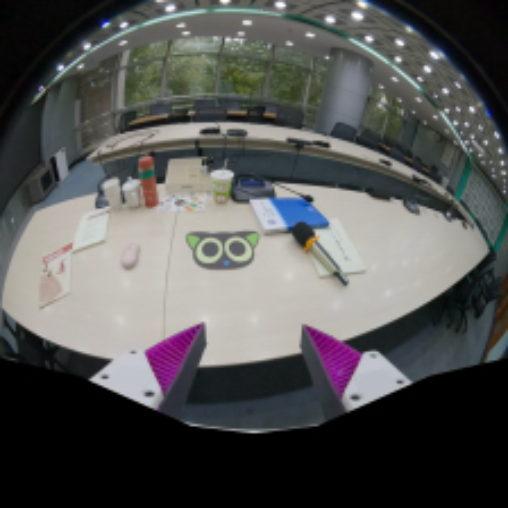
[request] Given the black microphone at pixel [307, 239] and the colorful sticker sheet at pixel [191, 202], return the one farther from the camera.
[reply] The colorful sticker sheet.
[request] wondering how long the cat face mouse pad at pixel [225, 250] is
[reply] It measures roughly 20.1 centimeters.
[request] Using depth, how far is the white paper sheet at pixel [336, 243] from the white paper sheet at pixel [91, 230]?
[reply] Roughly 100.0 centimeters in a straight line.
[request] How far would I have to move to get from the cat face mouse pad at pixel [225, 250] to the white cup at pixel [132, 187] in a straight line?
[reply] It comes to 47.9 centimeters.
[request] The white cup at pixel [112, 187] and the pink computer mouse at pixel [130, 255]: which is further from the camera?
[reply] That's the white cup.
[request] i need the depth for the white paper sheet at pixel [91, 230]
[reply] Its depth is about 60.4 centimeters.
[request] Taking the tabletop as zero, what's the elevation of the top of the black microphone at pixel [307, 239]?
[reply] It reaches 7.1 centimeters.
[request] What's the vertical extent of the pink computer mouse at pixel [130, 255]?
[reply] It stands 2.8 centimeters high.
